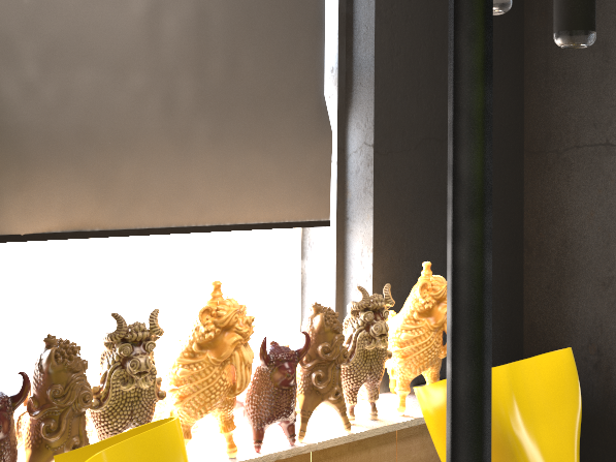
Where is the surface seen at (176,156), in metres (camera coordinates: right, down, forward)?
(-0.56, -0.32, 3.91)

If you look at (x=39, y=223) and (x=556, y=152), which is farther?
(x=556, y=152)

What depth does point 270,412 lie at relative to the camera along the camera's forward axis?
350cm

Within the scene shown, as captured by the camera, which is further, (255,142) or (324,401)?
(255,142)

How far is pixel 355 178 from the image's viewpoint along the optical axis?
4.42 meters

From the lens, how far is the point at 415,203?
4490 millimetres

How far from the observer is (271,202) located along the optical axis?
13.9 feet

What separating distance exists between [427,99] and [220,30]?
44.5 inches

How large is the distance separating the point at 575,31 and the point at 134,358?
70.7ft

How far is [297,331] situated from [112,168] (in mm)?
1443

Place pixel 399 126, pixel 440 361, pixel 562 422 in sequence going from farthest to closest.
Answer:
pixel 399 126, pixel 440 361, pixel 562 422

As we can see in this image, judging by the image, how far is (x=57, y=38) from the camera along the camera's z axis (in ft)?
11.7

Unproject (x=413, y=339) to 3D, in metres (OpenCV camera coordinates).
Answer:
(0.45, 0.46, 3.93)

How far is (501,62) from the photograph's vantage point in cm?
482

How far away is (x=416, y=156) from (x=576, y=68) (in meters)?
1.01

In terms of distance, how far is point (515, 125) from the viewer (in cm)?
492

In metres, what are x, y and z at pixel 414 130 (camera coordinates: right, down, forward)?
(0.52, -0.49, 4.45)

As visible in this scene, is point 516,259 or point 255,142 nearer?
point 255,142

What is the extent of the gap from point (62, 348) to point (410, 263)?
1.97 m

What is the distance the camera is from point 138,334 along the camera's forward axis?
10.3 feet

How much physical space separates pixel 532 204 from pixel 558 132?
423 millimetres

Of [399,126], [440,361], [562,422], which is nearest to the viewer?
[562,422]

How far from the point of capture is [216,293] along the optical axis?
337cm
